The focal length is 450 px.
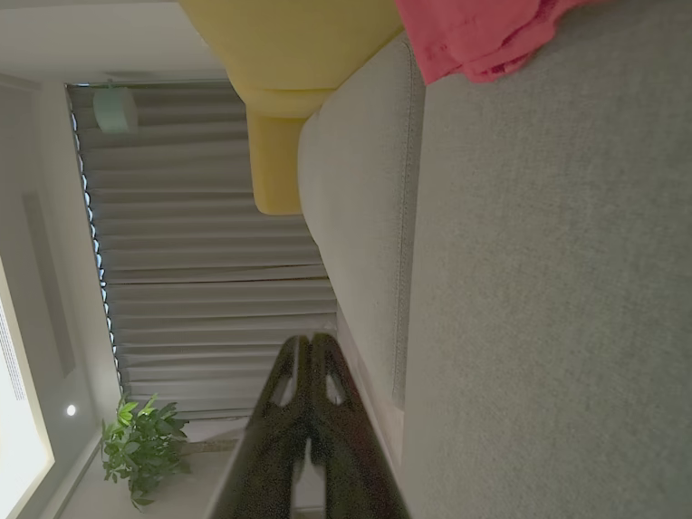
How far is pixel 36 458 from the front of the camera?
282.4 cm

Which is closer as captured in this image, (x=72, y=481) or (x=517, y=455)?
(x=517, y=455)

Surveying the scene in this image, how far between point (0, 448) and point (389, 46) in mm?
3236

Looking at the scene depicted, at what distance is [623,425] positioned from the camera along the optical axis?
149mm

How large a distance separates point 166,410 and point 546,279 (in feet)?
12.043

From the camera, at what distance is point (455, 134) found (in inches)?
11.55

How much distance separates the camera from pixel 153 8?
1.671m

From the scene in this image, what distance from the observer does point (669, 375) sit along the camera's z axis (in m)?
0.134

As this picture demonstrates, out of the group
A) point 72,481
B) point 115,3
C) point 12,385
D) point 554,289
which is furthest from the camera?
point 72,481

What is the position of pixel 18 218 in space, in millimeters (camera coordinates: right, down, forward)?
(-2321, -300, 2999)

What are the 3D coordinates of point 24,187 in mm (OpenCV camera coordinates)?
(-2336, -530, 3096)

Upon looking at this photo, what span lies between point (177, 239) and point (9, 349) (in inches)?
58.21

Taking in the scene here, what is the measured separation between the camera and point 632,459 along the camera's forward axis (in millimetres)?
144

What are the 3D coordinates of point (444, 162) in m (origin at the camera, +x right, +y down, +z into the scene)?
(0.064, -0.063, 0.313)

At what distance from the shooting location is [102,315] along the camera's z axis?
12.019ft

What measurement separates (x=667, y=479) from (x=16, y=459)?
359.0 centimetres

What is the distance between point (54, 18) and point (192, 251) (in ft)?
7.180

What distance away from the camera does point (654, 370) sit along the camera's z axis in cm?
14.0

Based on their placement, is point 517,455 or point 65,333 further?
point 65,333

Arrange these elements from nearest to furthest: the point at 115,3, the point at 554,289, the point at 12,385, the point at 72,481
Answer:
the point at 554,289
the point at 115,3
the point at 12,385
the point at 72,481

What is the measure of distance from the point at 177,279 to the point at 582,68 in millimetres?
3885

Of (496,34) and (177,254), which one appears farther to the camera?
(177,254)

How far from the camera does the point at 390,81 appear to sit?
61.4cm
